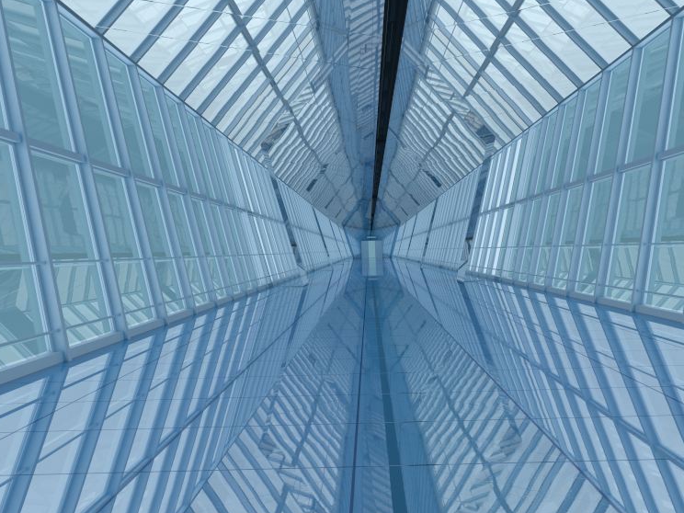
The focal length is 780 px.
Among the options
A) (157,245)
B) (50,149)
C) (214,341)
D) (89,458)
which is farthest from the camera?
(157,245)

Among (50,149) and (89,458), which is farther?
(50,149)

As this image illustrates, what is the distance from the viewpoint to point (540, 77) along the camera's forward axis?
50.1 ft

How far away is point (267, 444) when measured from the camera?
464 centimetres

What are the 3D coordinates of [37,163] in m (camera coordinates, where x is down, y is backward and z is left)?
(-3.42, -30.10, 11.59)

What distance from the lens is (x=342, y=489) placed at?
12.4 feet

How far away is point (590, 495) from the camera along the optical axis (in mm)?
3587

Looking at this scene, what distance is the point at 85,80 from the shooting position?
3109cm

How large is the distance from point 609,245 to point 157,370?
30.1 ft

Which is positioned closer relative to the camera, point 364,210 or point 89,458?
point 89,458

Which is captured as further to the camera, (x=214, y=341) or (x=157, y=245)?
(x=157, y=245)

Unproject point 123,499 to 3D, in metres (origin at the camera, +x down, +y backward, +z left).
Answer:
(0.96, -3.74, 0.91)

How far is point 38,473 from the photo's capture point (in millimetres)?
4216

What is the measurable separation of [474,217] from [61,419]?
68.8 ft

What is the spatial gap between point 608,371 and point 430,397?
5.65ft

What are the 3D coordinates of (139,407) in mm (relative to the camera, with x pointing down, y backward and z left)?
(952, -5819, 1358)

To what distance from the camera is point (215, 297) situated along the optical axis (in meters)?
16.4

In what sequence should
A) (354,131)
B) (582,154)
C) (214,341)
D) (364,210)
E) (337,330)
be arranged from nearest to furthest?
(214,341)
(337,330)
(354,131)
(582,154)
(364,210)

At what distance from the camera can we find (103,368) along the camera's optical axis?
786 cm

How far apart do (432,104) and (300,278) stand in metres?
10.4

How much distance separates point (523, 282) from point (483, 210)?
4307 millimetres

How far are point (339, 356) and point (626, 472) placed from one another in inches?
176

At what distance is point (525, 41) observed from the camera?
38.1 ft
